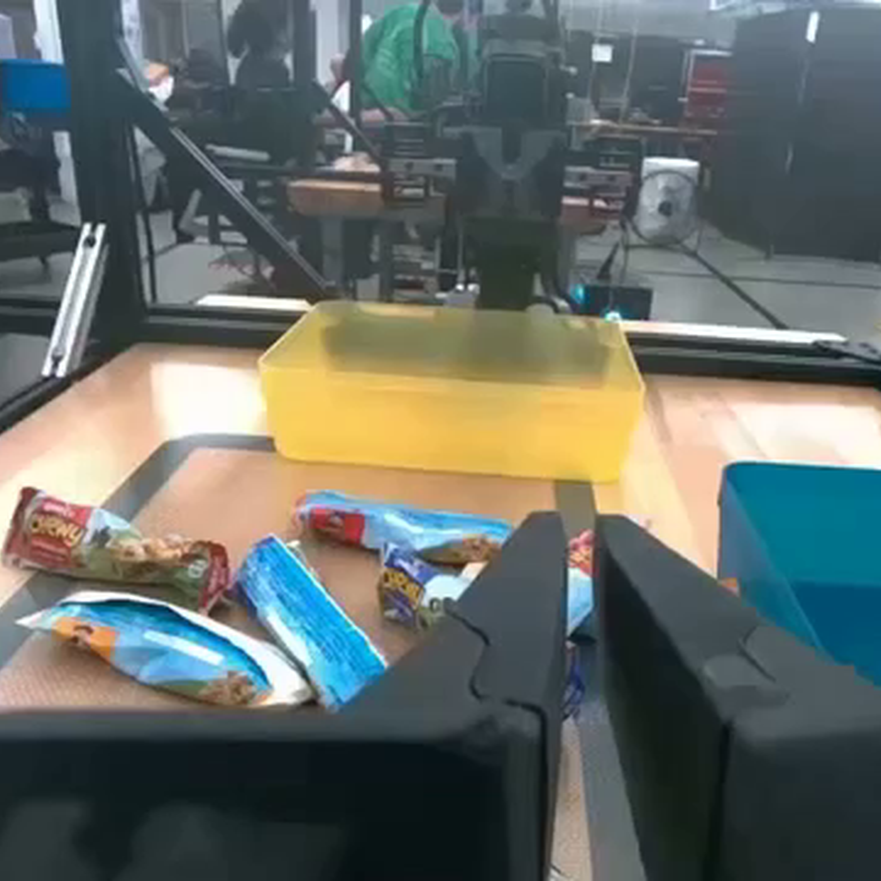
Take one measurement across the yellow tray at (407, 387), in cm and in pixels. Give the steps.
Actual span: about 24.8 cm
Opposite edges: (262, 378), (640, 402)
Span in the image = sqrt((640 - 262)^2 + (402 - 378)^2) = 379 px
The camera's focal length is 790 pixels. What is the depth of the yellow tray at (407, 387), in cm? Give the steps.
Depth = focal length * actual span / span in the image = 790 * 24.8 / 379 = 51.7 cm
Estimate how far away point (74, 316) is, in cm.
65.5
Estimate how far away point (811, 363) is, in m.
0.761
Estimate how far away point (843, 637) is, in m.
0.394
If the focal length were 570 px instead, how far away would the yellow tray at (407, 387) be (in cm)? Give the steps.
Depth = focal length * actual span / span in the image = 570 * 24.8 / 379 = 37.3 cm
